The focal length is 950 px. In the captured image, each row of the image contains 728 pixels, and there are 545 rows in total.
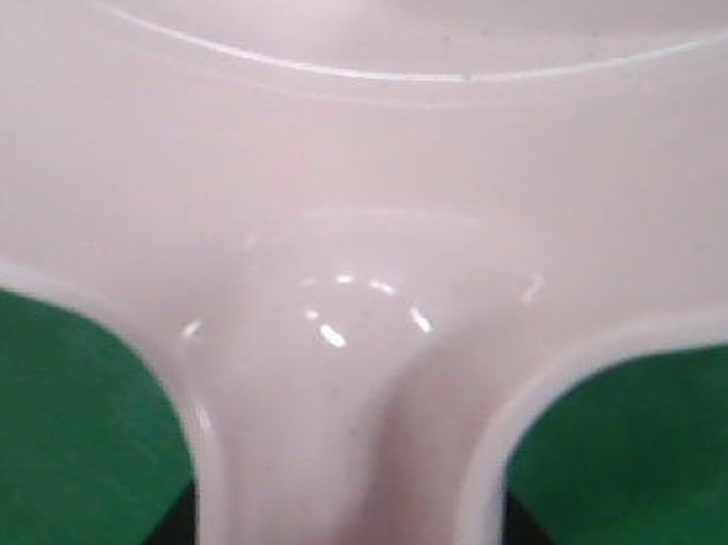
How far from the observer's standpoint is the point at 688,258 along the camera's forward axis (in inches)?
4.29

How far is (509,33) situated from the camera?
12.0cm

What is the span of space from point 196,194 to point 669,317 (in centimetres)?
6.3

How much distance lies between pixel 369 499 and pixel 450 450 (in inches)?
0.44

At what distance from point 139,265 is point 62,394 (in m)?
0.101

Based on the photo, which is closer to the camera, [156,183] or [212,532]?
[212,532]

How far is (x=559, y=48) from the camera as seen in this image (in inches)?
4.73

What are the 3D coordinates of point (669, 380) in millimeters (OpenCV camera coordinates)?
(55, 20, 173)

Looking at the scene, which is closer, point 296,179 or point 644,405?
point 296,179

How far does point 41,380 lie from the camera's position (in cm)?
20.1

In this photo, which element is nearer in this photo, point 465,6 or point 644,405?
point 465,6

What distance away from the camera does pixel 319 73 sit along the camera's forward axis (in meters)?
0.130

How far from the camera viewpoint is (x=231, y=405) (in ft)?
0.331

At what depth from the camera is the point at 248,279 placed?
11.2cm

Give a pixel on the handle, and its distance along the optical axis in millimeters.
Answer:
(344, 522), 100 millimeters

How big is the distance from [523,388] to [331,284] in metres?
0.026

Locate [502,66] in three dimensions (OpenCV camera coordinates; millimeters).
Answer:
(17, -26, 121)

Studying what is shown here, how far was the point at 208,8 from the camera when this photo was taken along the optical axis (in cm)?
12.1
